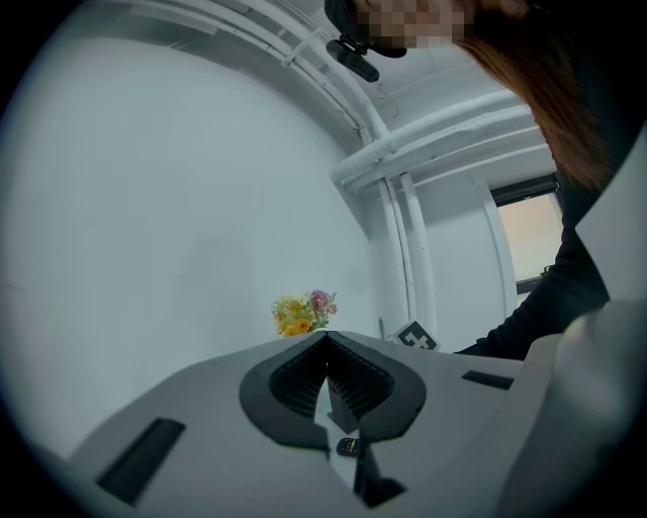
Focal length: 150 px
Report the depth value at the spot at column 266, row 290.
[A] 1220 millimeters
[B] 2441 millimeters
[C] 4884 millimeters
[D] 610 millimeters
[D]
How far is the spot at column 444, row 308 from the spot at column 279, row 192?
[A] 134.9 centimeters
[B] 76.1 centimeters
[A]
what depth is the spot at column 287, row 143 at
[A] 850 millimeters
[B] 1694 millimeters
[A]
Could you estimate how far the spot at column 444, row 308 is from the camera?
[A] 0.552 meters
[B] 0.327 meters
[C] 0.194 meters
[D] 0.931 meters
[D]
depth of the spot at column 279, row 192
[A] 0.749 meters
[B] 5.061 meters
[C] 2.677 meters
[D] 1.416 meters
[A]
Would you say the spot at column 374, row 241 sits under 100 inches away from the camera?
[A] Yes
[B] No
[A]
